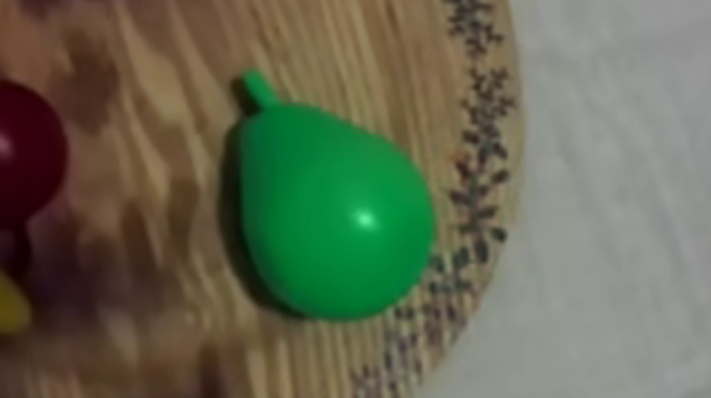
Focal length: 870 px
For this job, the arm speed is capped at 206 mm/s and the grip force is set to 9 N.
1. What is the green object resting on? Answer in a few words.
A wooden board with a patterned border
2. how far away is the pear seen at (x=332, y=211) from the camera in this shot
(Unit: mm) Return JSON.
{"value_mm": 292}
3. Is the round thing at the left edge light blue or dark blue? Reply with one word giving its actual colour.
Red
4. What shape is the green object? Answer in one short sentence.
It is pear-shaped, rounded at one end and narrowing towards a short stem.
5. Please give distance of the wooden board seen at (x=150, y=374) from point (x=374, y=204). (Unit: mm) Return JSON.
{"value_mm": 111}
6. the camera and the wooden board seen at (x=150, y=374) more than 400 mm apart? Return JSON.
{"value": false}
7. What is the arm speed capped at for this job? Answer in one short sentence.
The arm speed is capped at 206 mm/s.
